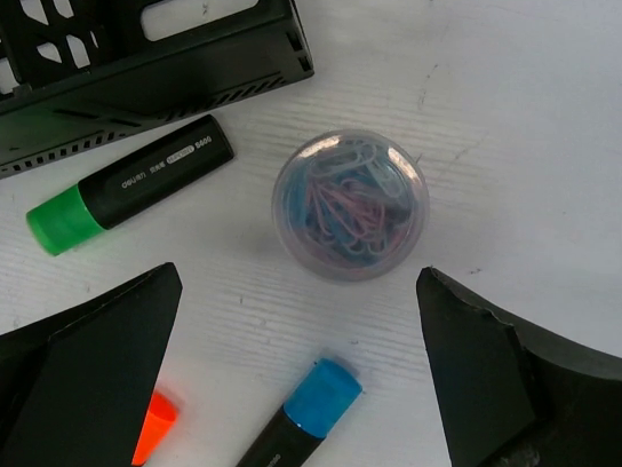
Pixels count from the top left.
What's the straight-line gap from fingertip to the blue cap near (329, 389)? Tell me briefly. 9.3 cm, roughly.
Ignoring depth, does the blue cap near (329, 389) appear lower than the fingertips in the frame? Yes.
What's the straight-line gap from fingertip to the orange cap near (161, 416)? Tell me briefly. 13.3 cm, roughly.
